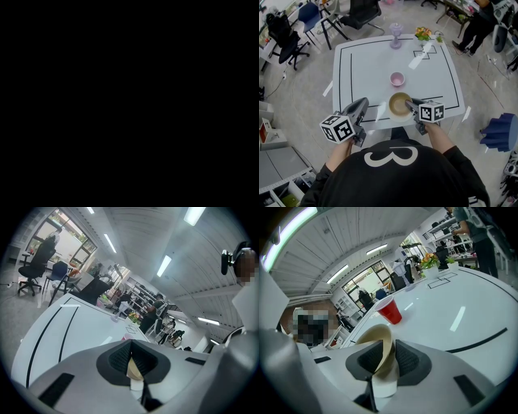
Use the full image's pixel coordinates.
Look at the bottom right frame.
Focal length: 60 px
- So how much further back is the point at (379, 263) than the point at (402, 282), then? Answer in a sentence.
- That's about 2.589 m.
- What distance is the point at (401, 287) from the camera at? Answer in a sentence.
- It's roughly 1.106 m from the lens.
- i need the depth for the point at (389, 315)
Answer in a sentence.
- It's 0.174 m away.
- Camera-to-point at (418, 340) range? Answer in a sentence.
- Its depth is about 0.112 m.
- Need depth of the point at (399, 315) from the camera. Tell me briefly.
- Looks like 0.190 m.
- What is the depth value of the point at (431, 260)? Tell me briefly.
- Approximately 0.216 m.
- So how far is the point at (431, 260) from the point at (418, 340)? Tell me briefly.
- Roughly 0.363 m.
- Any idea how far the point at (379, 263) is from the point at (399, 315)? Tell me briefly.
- 4.808 m or so.
